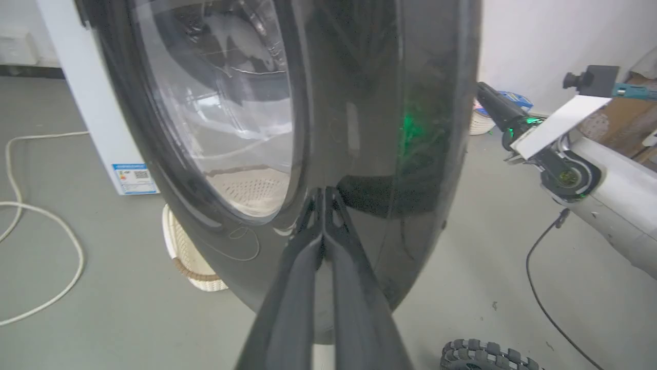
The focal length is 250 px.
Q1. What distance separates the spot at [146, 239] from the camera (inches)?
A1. Its depth is about 22.2 in.

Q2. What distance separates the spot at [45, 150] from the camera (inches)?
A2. Its depth is about 23.9 in.

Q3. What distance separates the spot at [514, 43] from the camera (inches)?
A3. Its depth is about 47.6 in.

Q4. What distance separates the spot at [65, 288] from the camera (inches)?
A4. Its depth is about 18.1 in.

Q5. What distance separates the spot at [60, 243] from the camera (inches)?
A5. Its depth is about 19.7 in.

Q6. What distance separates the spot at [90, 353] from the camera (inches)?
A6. Its depth is about 16.5 in.

